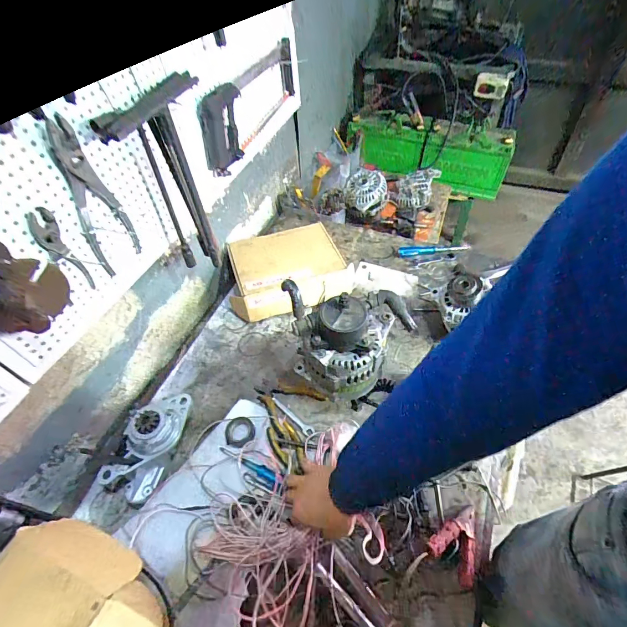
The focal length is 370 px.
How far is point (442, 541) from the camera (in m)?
0.570
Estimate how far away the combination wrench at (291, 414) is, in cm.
75.5
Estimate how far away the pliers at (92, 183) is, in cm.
55.8
